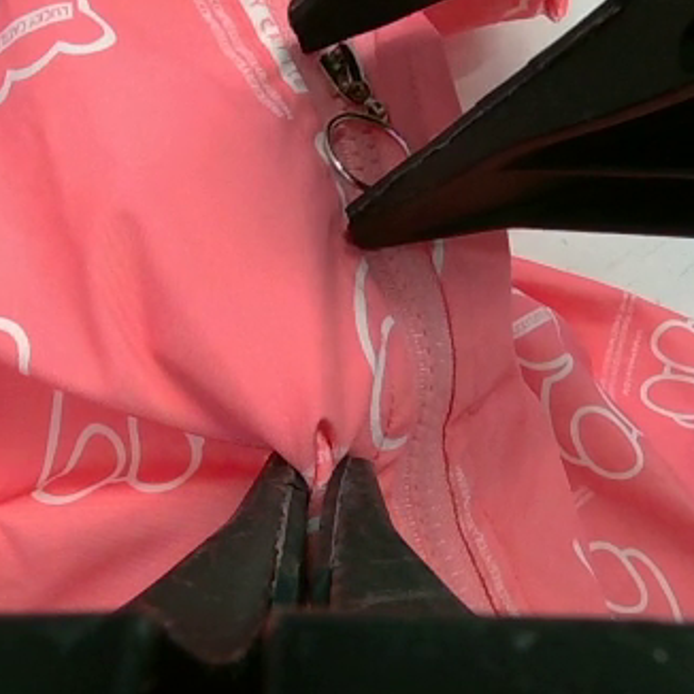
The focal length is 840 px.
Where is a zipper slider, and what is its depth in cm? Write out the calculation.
Pixel: (341, 67)
Edge pixels: (331, 50), (371, 118)
Apparent size = sqrt((371 - 331)^2 + (118 - 50)^2) = 79 px
True size: about 1.7 cm
Distance = focal length * true size / apparent size = 840 * 1.7 / 79 = 18.1 cm
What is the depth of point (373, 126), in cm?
17.3
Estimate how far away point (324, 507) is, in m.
0.117
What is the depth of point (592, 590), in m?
0.177
